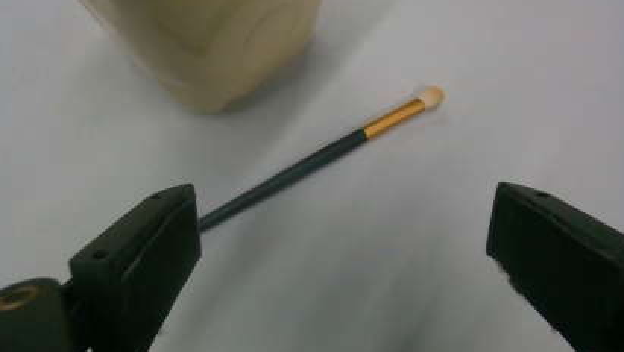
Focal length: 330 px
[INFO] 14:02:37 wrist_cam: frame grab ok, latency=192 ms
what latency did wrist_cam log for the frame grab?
192 ms
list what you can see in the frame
A thin brush, part of a cream cup-like object, and the dark gripper fingers over a white surface.
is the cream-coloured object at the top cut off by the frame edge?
Yes, its top is cut off.
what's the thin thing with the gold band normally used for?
It looks like a small makeup brush, normally used to apply makeup such as eyeshadow.
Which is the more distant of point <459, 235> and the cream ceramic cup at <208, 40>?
Point <459, 235>
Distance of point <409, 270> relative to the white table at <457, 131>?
7.7 cm
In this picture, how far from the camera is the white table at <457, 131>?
17.4 cm
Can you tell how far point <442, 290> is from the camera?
15.8 cm
